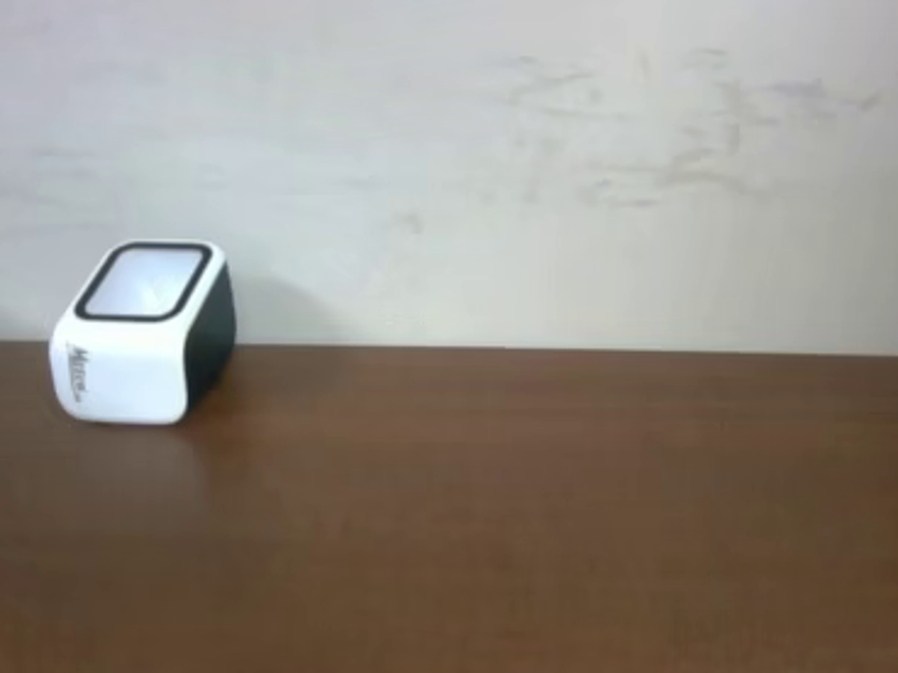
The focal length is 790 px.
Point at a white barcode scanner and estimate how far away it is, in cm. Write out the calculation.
Pixel: (145, 330)
Edges: (54, 332), (235, 332)
Size in pixels = 235 - 54 = 181 px
Physical size ~ 12.1 cm
Depth = focal length * physical size / size in pixels = 790 * 12.1 / 181 = 52.8 cm
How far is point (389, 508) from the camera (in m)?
0.438
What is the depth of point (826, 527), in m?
0.422
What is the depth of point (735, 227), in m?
0.580
